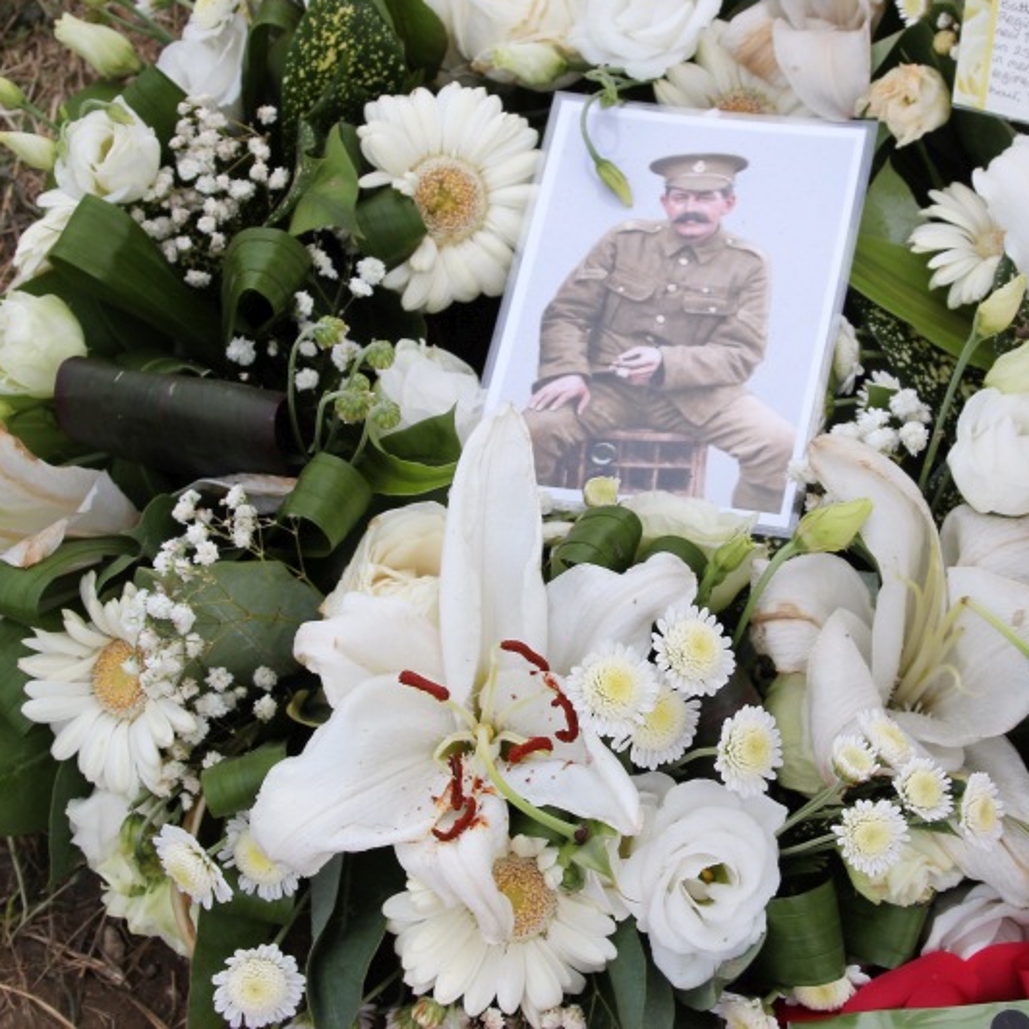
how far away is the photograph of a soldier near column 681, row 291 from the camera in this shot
~35.9 inches
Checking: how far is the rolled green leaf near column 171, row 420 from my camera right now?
~33.5 inches
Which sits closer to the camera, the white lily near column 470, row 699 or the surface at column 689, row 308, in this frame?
the white lily near column 470, row 699
